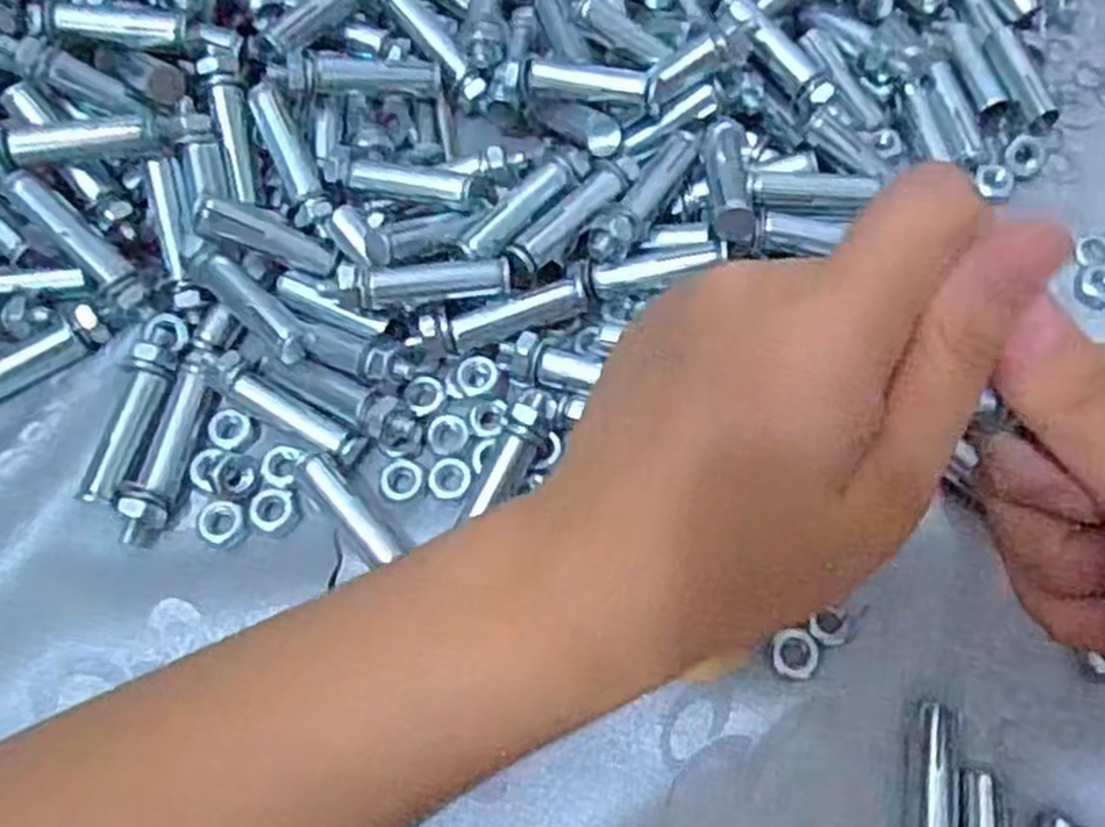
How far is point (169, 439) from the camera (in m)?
0.270
